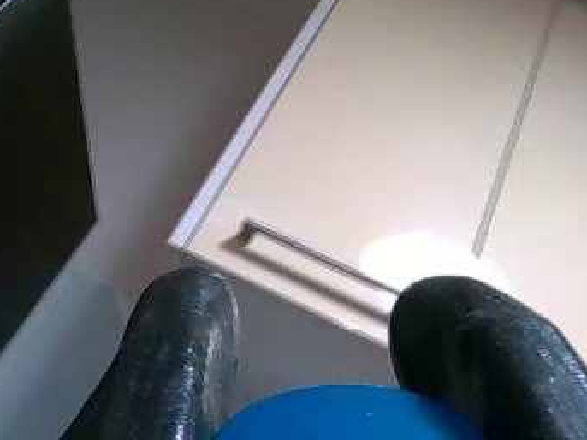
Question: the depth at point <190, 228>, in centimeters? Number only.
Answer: 72.2

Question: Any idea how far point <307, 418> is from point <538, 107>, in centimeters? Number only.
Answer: 89.5

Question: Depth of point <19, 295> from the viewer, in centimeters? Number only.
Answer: 84.9

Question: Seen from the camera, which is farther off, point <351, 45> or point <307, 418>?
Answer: point <351, 45>

